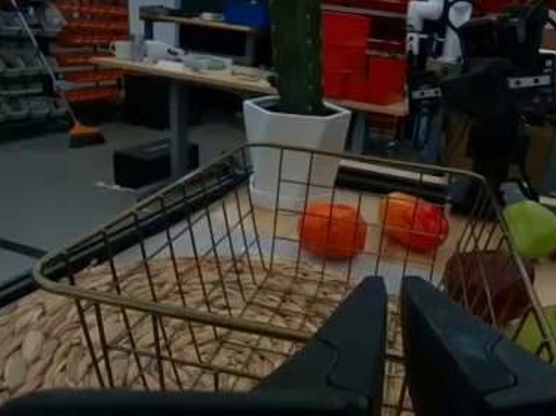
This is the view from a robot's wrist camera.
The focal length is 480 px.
Prompt: Where along the depth axis is the point at [464, 153], counting from the camera, in m?
Response: 0.69m

Prompt: Seen from the camera, which is farther off, the point at [21, 206] or the point at [138, 27]?
Response: the point at [138, 27]

Prompt: How far back from the lens is the point at [46, 199], in m?
Response: 2.94m

